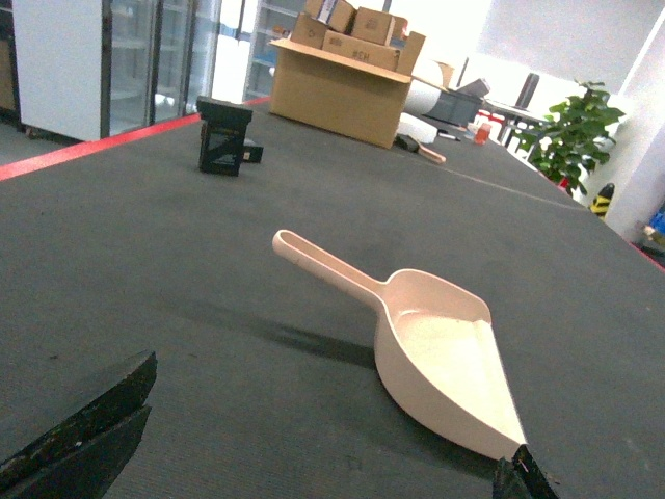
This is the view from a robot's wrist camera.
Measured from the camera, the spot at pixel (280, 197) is 81.5 centimeters away.
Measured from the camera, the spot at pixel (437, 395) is 34.4 centimeters away.
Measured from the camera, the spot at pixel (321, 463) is 31.6 centimeters away.
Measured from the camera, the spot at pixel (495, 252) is 85.7 centimeters away.
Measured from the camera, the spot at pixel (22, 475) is 6.7 centimeters away.
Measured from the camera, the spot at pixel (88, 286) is 42.6 centimeters away.
